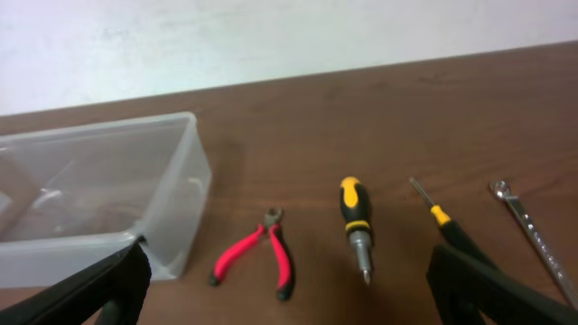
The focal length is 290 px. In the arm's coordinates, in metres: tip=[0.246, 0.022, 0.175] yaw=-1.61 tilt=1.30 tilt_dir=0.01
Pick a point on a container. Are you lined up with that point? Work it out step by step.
Container: at (105, 181)
Where the gripper would land, going straight down: below the picture
Error right in the picture ≈ -0.314 m
Error up in the picture ≈ 0.265 m
Picture right, in the arm's axes = (cos(yaw), sin(yaw)) = (cos(-1.61), sin(-1.61)) = (-0.039, -0.999)
Picture up, in the arm's axes = (-sin(yaw), cos(yaw)) = (0.999, -0.039)
Move = error right * picture right + error up * picture up = -0.314 * (-0.039, -0.999) + 0.265 * (0.999, -0.039) = (0.277, 0.303) m
Goal = tip + move = (0.246, 0.022) + (0.277, 0.303) = (0.523, 0.325) m
Length of the move = sqrt(0.277^2 + 0.303^2) = 0.411 m
Lined up (within 0.02 m)? 0.411 >= 0.02, so no
